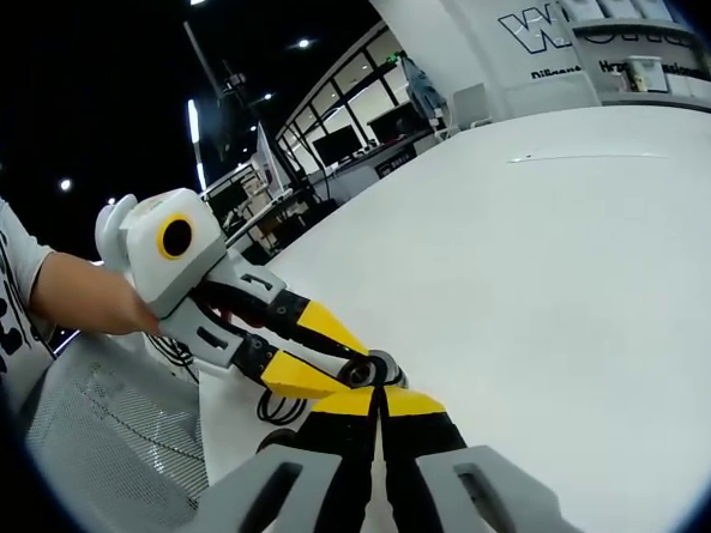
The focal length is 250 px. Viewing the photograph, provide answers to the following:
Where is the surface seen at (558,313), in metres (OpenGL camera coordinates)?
(0.118, -0.028, -0.113)

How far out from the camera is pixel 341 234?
47.9 centimetres

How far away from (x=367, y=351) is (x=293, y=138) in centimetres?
543.9

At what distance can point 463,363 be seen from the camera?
0.424 feet

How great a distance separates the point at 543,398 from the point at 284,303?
0.158 meters

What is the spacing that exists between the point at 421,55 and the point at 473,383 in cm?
269.3

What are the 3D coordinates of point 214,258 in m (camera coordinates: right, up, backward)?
(-0.104, 0.006, -0.167)

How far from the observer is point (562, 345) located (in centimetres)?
9.6

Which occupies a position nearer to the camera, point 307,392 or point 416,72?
point 307,392

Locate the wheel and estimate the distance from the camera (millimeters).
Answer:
[367, 367], 142 millimeters

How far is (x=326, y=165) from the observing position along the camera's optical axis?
2.589m

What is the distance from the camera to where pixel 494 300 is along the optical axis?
0.505 ft

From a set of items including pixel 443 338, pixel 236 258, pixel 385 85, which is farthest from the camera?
pixel 385 85

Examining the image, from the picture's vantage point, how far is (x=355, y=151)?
2703 mm

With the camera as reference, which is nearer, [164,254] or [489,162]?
[164,254]

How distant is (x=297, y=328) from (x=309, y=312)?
13 millimetres

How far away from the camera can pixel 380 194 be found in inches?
23.07

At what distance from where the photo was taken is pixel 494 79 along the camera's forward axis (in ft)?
4.859
